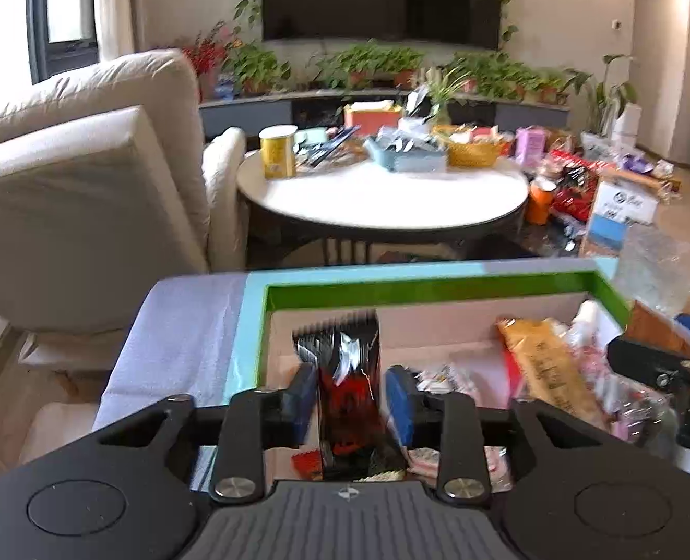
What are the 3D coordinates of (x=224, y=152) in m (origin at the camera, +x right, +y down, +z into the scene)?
(-0.282, -0.298, 0.849)

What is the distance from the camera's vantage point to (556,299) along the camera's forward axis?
301 mm

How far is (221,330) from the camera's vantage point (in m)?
0.337

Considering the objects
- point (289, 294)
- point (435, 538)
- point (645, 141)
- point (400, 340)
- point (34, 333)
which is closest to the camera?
point (435, 538)

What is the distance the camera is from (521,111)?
2.335 m

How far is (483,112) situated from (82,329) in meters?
2.525

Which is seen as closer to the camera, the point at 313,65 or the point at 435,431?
the point at 435,431

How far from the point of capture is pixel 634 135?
7.868 ft

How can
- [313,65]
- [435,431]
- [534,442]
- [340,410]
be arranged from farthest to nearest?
[313,65] → [340,410] → [435,431] → [534,442]

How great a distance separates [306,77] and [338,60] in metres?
0.241

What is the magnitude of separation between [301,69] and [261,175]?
1642 millimetres

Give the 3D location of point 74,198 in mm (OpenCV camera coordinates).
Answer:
(-353, -106, 413)

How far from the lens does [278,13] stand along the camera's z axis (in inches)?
76.74

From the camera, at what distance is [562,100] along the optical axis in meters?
2.364

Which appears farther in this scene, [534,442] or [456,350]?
[456,350]

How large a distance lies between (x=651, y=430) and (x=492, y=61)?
273.6 cm

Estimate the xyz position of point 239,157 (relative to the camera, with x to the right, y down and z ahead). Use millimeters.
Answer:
(-278, -322, 967)

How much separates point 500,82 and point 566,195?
1.815 m

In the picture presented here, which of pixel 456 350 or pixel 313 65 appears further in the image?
pixel 313 65

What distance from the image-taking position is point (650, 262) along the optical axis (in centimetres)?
25.1

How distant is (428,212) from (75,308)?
2.437ft

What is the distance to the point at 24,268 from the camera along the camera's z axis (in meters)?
0.501

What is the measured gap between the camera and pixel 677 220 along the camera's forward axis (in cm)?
187.0
